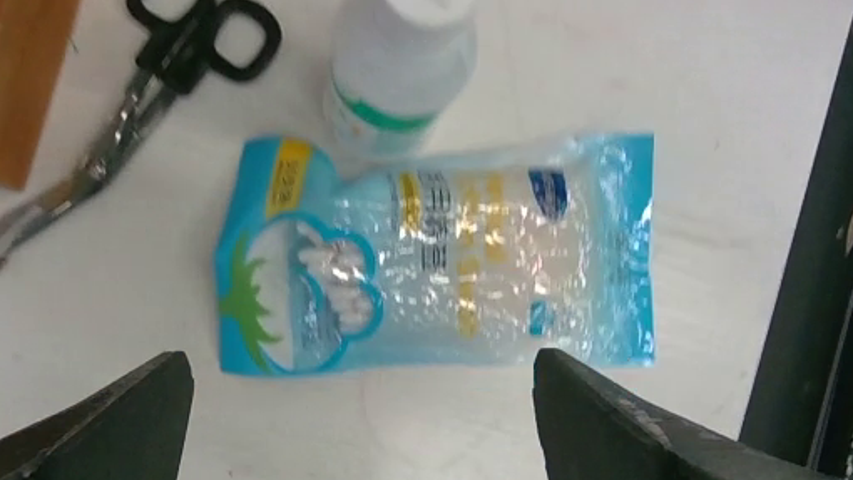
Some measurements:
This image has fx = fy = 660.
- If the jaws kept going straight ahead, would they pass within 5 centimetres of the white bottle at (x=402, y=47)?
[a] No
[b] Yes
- [b]
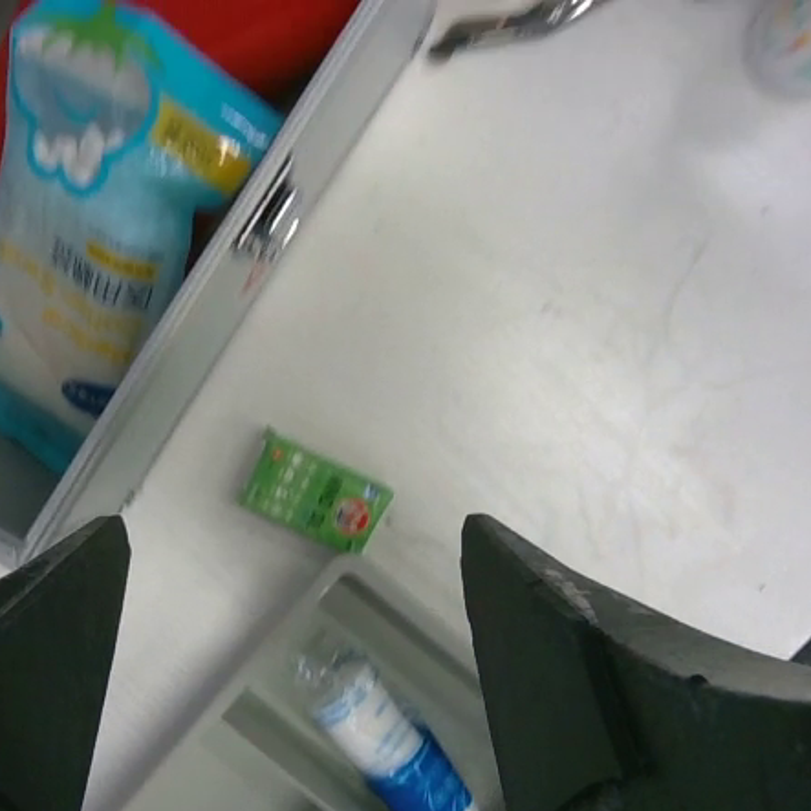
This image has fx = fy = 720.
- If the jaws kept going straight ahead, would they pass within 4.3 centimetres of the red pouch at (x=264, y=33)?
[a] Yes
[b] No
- [a]
